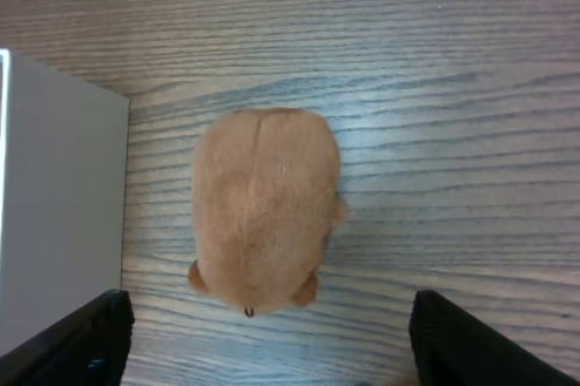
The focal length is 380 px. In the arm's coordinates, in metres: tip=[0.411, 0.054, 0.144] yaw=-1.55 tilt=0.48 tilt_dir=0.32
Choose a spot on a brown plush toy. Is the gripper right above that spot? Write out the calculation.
Brown plush toy: pixel (267, 205)
Going straight down, the gripper lands at: (292, 256)
Offset right in the image ≈ -0.011 m
Offset up in the image ≈ 0.023 m
Image right, in the arm's axes = (cos(yaw), sin(yaw)) = (cos(-1.55), sin(-1.55)) = (0.021, -1.000)
Image up, in the arm's axes = (-sin(yaw), cos(yaw)) = (1.000, 0.021)
Move = offset right × image right + offset up × image up = -0.011 × (0.021, -1.000) + 0.023 × (1.000, 0.021) = (0.023, 0.011) m
New position = tip + move = (0.411, 0.054) + (0.023, 0.011) = (0.434, 0.065) m
Length of the move = √(0.023² + 0.011²) = 0.025 m
Lined up (within 0.02 m)? 0.025 ≥ 0.02, so no
